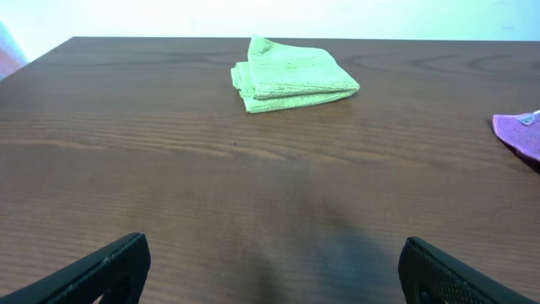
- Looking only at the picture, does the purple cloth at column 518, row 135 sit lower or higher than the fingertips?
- In the picture, the purple cloth at column 518, row 135 appears higher than the fingertips.
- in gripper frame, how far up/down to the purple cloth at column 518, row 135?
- Go 5.1 cm down.
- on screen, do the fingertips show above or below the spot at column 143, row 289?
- In the image, the fingertips are above the spot at column 143, row 289.
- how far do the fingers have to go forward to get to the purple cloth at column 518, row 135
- Approximately 22.7 cm.
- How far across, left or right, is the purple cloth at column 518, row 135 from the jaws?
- 29.2 cm right, roughly.
